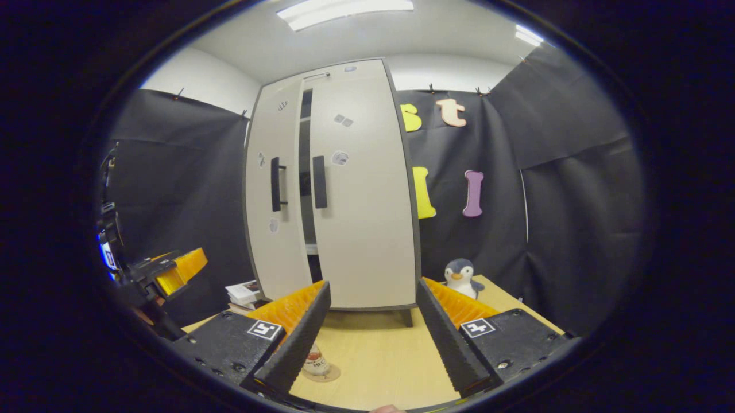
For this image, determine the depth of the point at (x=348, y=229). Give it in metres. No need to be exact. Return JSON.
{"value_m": 0.46}
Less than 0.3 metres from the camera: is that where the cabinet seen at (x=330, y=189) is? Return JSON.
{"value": false}
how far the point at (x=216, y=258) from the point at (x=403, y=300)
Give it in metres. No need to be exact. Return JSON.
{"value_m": 1.10}
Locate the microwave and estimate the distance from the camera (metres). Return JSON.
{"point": null, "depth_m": null}
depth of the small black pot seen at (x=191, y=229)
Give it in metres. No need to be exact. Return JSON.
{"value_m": null}
